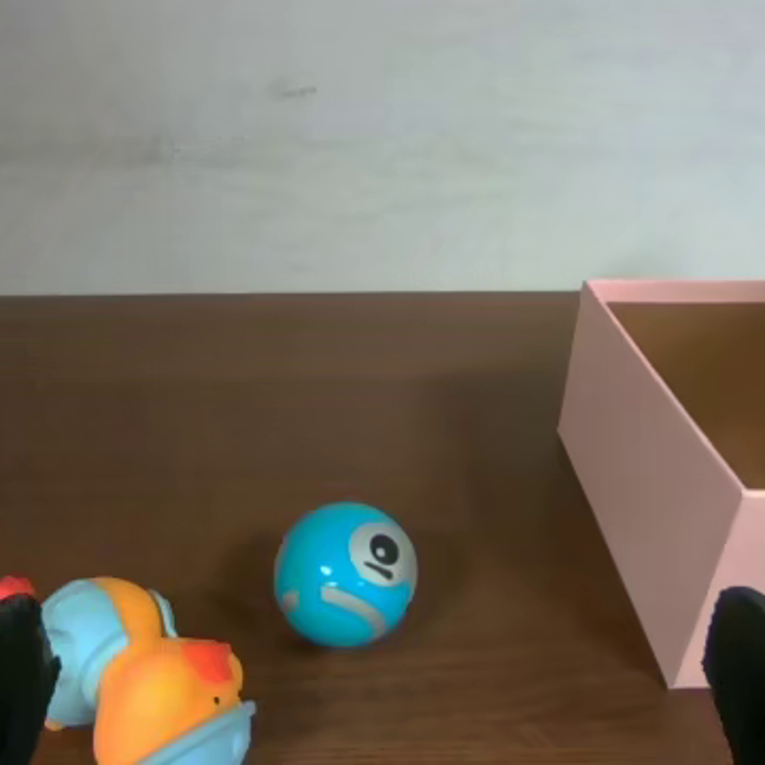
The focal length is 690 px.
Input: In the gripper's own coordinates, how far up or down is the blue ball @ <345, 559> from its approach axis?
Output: 10.2 cm down
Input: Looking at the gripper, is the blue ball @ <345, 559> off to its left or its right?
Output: left
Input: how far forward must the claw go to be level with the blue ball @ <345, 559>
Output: approx. 13.4 cm
